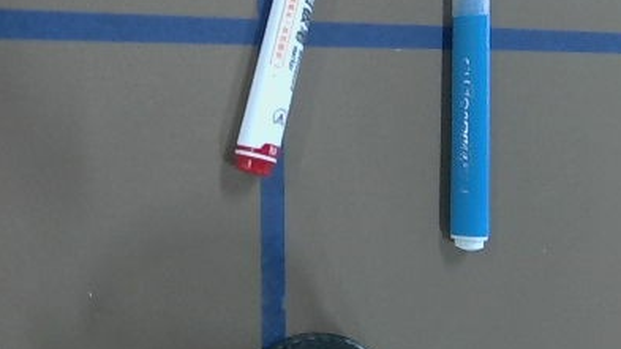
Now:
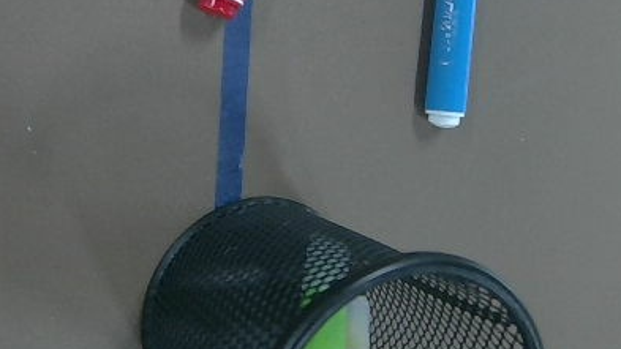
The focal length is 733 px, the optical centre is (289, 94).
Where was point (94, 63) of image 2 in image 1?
[145, 228]
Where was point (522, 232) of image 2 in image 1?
[553, 341]
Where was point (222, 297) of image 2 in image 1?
out of view
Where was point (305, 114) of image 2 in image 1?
[339, 252]
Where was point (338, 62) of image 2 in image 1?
[366, 200]
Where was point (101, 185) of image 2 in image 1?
[158, 339]
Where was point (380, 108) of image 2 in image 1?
[407, 237]
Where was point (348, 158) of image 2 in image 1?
[381, 288]
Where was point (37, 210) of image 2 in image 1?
out of view
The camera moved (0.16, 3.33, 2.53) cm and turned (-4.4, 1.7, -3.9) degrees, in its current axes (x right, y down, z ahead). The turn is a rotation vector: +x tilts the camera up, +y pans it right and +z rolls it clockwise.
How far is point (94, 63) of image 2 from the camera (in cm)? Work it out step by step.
Match in image 1: (145, 228)
Lens distortion: small
With the camera's turn undone = (145, 228) rotated by (4.4, -1.7, 3.9) degrees = (117, 160)
Disparity in y = 160 − 63 = 97 px
Pixels from centre = 160 − 94 = 66 px
Depth = (focal length × move down − pixels from centre × move ahead) / disparity = (733 × 3.33 − 66 × 2.53) / 97 = (2440.89 − 166.98) / 97 = 2273.91 / 97 = 23.4 cm
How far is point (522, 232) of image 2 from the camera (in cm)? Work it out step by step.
Match in image 1: (553, 341)
Lens distortion: small
With the camera's turn undone = (553, 341) rotated by (4.4, -1.7, 3.9) degrees = (508, 294)
Disparity in y = 294 − 232 = 62 px
Pixels from centre = 294 − 94 = 200 px
Depth = (focal length × move down − pixels from centre × move ahead) / disparity = (733 × 3.33 − 200 × 2.53) / 62 = (2440.89 − 506) / 62 = 1934.89 / 62 = 31.2 cm
